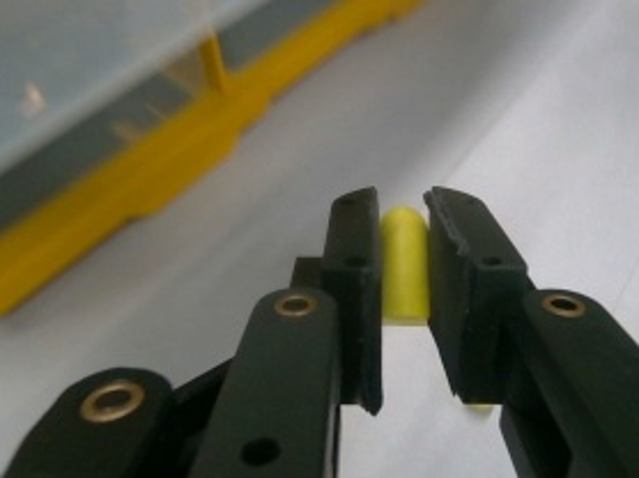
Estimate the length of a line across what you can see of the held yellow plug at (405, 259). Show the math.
True size ≈ 2.9 cm
Edges: (405, 207), (405, 325)
Size in pixels = 325 - 207 = 118 px
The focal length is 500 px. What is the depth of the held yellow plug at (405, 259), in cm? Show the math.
Distance = focal length × true size / size in pixels = 500 × 2.9 / 118 = 12.3 cm
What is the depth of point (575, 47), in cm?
29.8
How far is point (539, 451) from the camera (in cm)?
7.5
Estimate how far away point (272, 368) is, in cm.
6.6
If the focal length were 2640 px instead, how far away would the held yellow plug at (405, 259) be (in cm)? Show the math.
Distance = focal length × true size / size in pixels = 2640 × 2.9 / 118 = 64.9 cm
